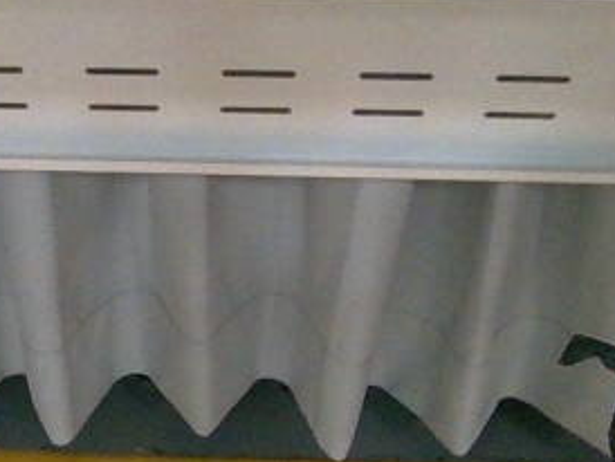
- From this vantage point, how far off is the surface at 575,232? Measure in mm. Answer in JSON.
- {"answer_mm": 833}
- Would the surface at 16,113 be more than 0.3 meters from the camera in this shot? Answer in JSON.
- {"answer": true}
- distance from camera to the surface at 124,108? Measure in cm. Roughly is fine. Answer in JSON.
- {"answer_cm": 60}
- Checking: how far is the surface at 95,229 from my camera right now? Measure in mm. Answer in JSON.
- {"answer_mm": 744}
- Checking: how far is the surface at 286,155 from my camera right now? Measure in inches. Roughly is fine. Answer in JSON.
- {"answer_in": 25}
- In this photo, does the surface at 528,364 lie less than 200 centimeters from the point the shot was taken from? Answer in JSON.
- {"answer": true}
